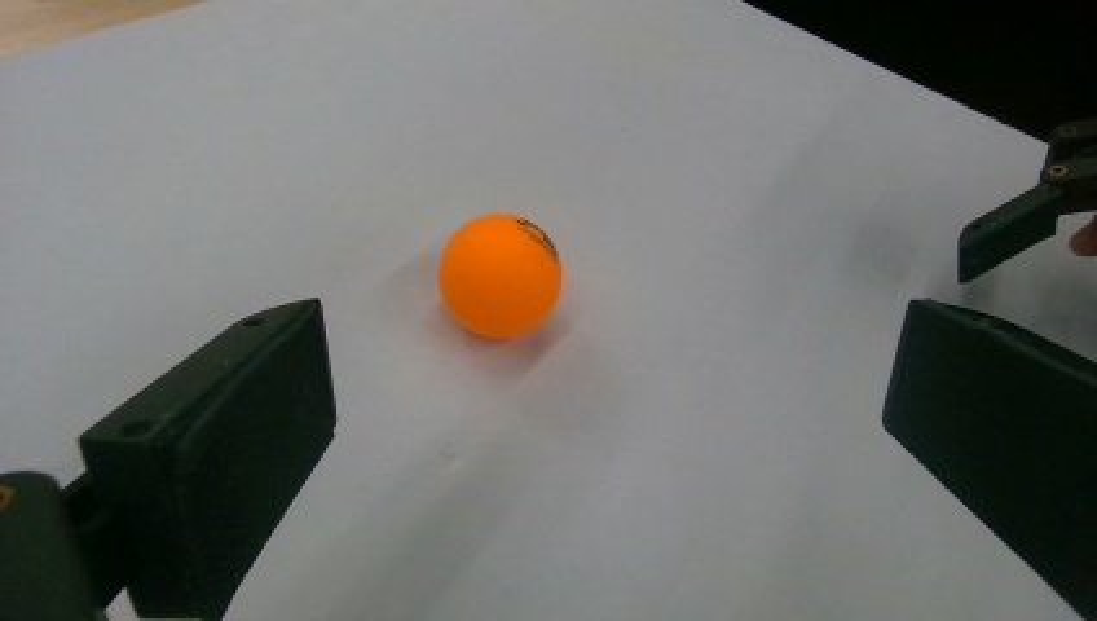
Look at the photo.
Operator: Looking at this photo, what's the depth of the orange ball seen at (500, 272)? Report lengths in cm. Tell me briefly.
Robot: About 17.0 cm from the camera.
Operator: Is the orange ball seen at (500, 272)'s width bigger than 2 cm?
Robot: yes
